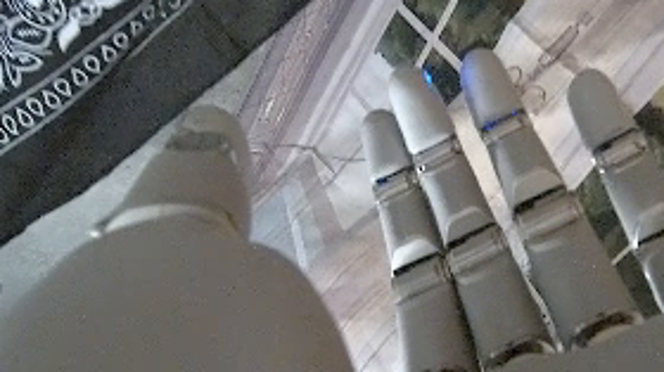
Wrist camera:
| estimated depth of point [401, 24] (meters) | 0.70 |
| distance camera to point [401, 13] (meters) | 0.70 |
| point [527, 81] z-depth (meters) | 0.52 |
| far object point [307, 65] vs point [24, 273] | point [24, 273] |
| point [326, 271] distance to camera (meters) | 0.65 |
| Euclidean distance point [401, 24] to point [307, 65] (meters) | 0.18 |
